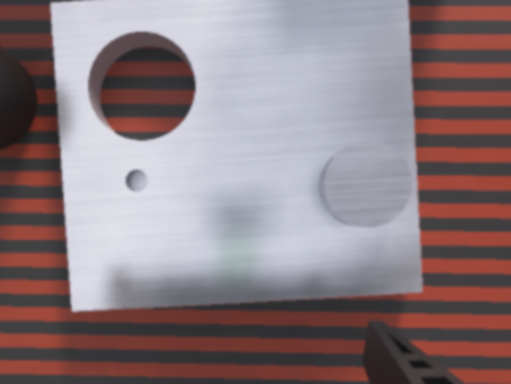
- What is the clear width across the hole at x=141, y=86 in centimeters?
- roughly 4 cm
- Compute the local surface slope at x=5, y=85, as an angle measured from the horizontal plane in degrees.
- roughly 87°
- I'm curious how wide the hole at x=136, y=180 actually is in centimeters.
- roughly 1 cm
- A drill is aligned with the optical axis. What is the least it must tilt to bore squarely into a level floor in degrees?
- roughly 4°
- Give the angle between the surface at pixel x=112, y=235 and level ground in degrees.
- roughly 0°
